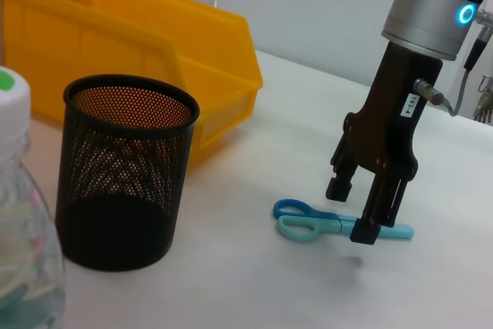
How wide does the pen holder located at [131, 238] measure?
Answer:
0.074 metres
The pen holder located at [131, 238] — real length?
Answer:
0.128 metres
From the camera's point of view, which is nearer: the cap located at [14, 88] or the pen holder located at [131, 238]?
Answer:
the cap
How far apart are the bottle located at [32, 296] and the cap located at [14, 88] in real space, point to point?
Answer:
0.066 metres
